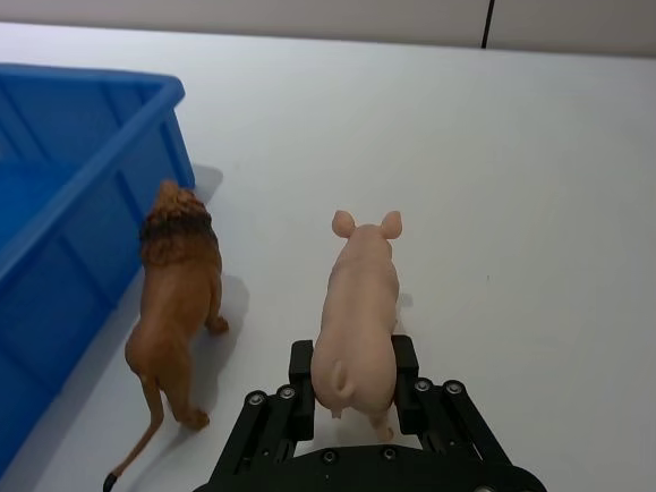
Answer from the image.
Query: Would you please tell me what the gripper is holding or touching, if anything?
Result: A pink toy pig.
Query: In this photo, does the point at (10, 87) lie less than 20 cm from the point the shot was taken from?
Result: No.
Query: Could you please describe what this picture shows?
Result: A black gripper is around a toy pig on a white surface, with a toy lion and a blue plastic container to the left.
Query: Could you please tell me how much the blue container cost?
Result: I'm sorry, but the price of the blue container can't be determined from the photo.
